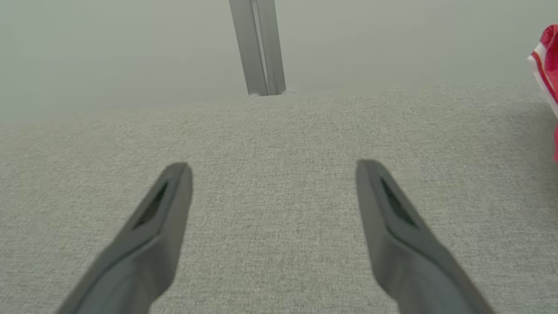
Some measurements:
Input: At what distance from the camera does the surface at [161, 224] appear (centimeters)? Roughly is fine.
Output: Approximately 9 cm.
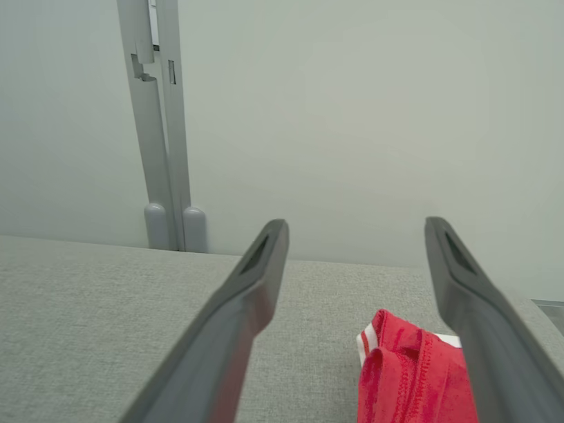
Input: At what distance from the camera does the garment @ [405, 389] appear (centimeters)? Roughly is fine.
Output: Approximately 19 cm.
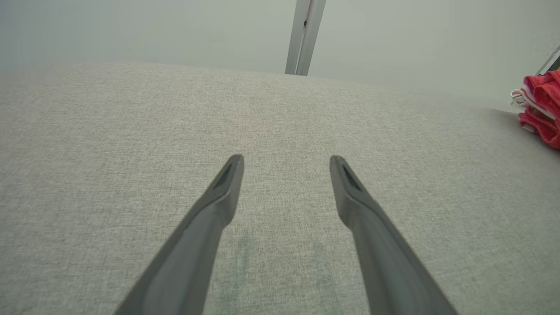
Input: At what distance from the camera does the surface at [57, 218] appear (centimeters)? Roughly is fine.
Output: Approximately 13 cm.
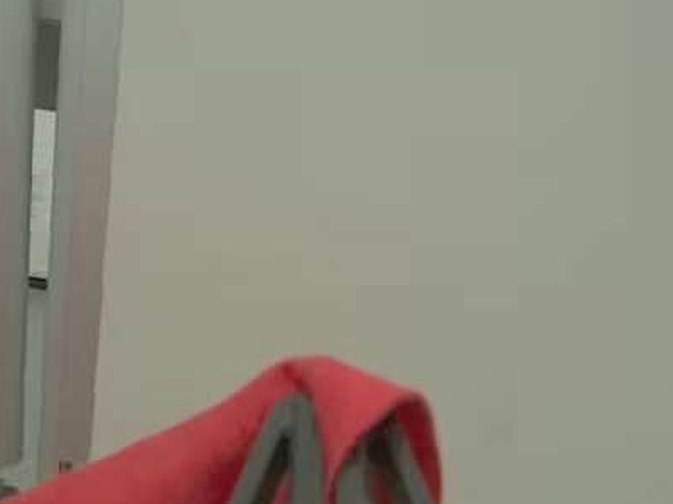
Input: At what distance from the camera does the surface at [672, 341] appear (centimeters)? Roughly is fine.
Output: Approximately 48 cm.
